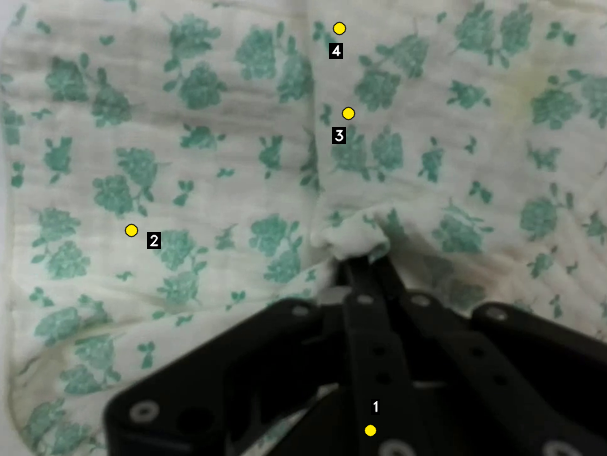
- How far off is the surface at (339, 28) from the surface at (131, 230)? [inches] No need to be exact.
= 4
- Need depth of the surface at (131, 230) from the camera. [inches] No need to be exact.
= 6
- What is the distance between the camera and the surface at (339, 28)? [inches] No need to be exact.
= 6
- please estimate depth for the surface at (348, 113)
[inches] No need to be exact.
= 6
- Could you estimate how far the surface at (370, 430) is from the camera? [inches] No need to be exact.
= 3
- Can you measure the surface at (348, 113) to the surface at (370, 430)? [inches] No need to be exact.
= 4
